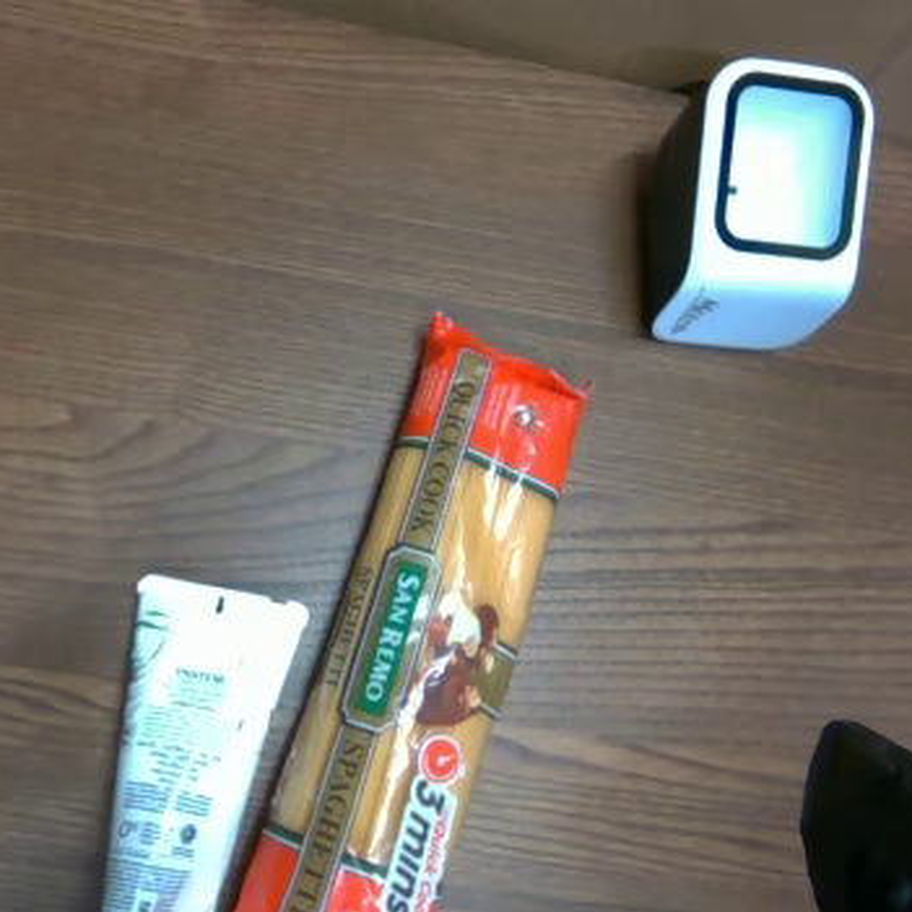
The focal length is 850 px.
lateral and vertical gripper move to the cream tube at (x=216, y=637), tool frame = 5.9 centimeters to the left, 15.6 centimeters down
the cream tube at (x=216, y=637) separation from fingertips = 28.3 centimeters
